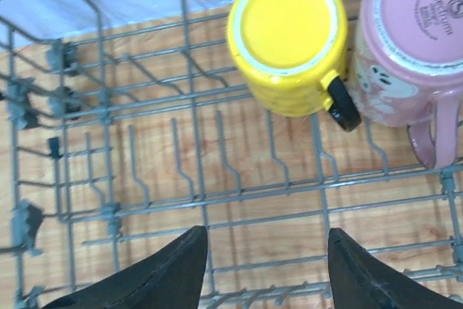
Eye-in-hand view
1. From the wrist camera view, is the pink cup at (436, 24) on the gripper's left side?
No.
2. Along the approach direction, how far is the pink cup past the fingertips? Answer in inches.
4.7 inches.
3. How far away from the viewer does the yellow mug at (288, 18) sit? Answer in inches.
9.5 inches.
4. Do I correct left or right to get aligned with the yellow mug?
Right.
